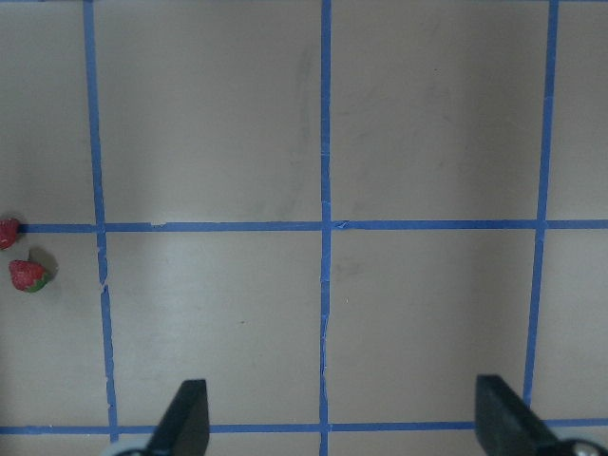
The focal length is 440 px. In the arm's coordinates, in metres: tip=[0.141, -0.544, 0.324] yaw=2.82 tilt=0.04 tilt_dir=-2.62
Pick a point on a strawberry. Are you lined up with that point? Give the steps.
Strawberry: pixel (28, 275)
Where the gripper would land: (312, 260)
Error right in the image ≈ -0.291 m
Error up in the image ≈ -0.005 m
Image right, in the arm's axes = (cos(yaw), sin(yaw)) = (cos(2.82), sin(2.82)) = (-0.949, 0.316)
Image up, in the arm's axes = (-sin(yaw), cos(yaw)) = (-0.316, -0.949)
Move = error right * image right + error up * image up = -0.291 * (-0.949, 0.316) + (-0.005) * (-0.316, -0.949) = (0.278, -0.087) m
Goal = tip + move = (0.141, -0.544) + (0.278, -0.087) = (0.419, -0.631) m
Length of the move = sqrt(0.278^2 + (-0.087)^2) = 0.291 m
Lined up (within 0.02 m)? 0.291 >= 0.02, so no
